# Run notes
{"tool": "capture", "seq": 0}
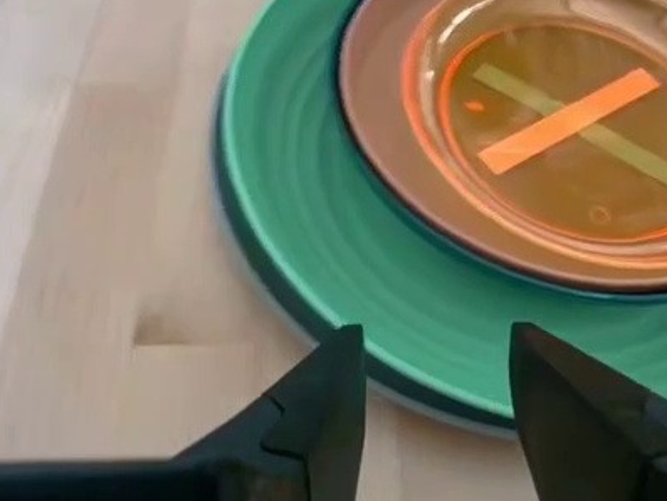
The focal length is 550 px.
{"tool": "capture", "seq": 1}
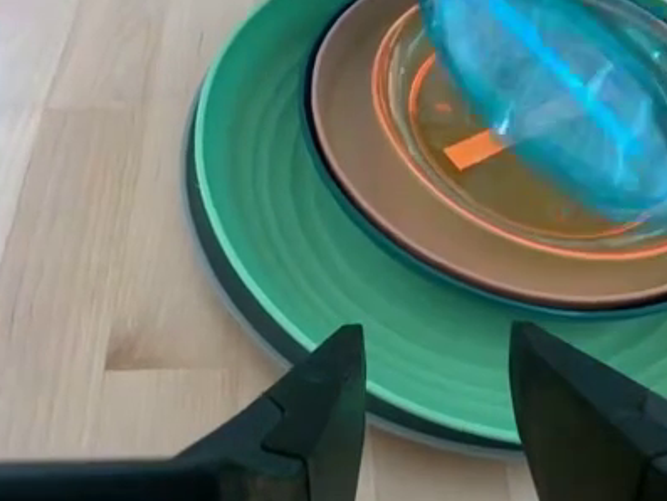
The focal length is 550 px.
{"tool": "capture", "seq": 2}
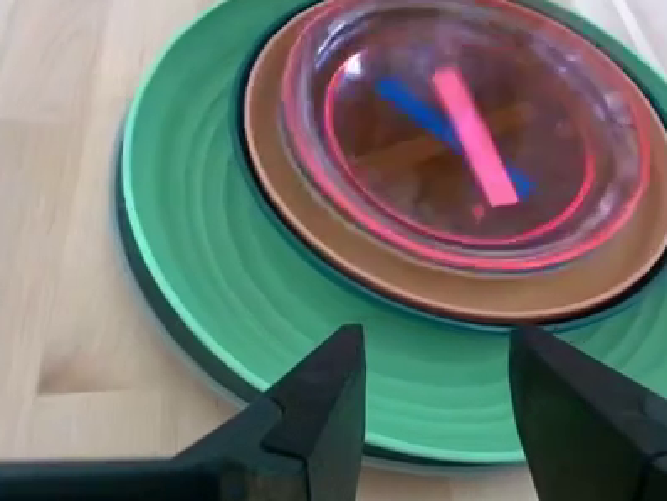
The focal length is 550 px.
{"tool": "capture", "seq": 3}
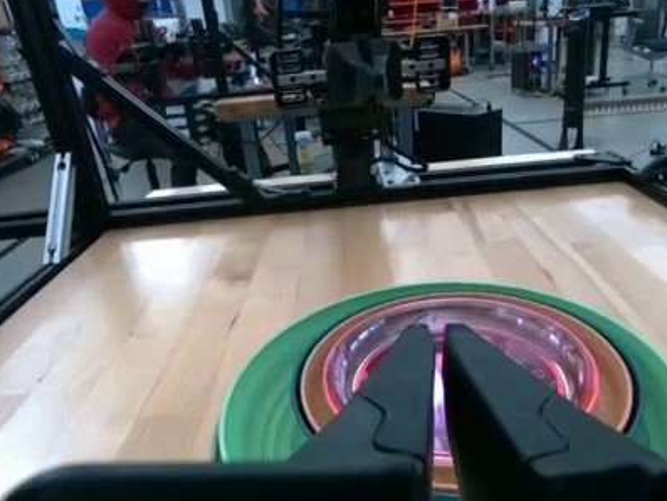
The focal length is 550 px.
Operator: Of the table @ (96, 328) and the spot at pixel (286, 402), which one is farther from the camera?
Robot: The farther one is the table @ (96, 328).
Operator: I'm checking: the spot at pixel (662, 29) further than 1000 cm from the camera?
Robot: No.
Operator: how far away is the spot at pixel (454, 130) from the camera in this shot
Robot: Roughly 279.2 cm from the viewpoint.
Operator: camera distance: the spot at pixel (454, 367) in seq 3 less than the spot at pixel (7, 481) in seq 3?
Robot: Yes.
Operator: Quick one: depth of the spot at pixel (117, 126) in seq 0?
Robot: The spot at pixel (117, 126) in seq 0 sits about 25.5 cm away.
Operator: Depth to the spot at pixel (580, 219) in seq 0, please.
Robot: About 20.0 cm from the camera.
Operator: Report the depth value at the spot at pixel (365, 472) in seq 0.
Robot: It's 17.9 cm away.
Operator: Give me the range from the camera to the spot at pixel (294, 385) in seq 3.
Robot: I'd say 31.7 cm.
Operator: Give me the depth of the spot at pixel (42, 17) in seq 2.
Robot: Close to 30.5 cm.
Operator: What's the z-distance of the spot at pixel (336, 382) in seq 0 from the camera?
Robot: Estimated at 7.9 cm.
